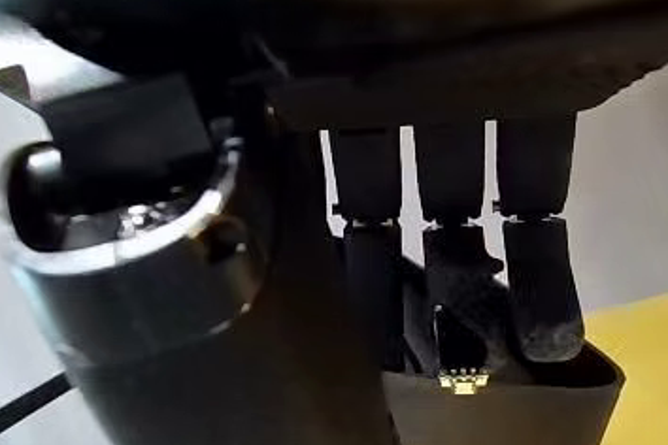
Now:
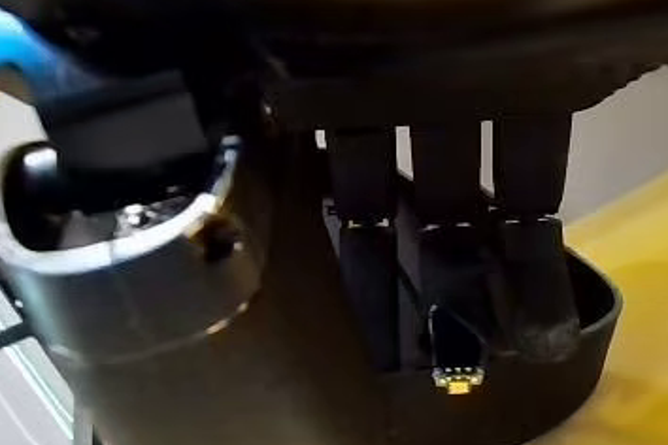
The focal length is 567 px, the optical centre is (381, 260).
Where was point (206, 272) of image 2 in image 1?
on the gripper
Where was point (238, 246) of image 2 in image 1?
on the gripper
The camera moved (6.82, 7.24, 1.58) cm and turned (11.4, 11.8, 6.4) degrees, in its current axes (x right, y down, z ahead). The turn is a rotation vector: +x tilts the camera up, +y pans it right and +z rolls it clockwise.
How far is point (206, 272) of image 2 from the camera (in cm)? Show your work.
Match in image 1: it moves with the camera, so can't triangulate
Depth ≈ 5.5 cm
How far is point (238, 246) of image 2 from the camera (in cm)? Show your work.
Match in image 1: it moves with the camera, so can't triangulate
Depth ≈ 5.6 cm
